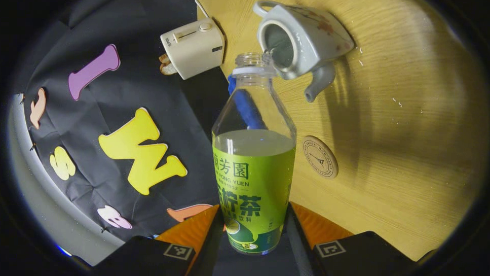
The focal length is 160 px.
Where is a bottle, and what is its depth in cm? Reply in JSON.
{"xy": [253, 130], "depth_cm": 9.3}
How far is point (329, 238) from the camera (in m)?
0.074
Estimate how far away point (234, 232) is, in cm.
11.3
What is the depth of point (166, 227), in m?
0.672
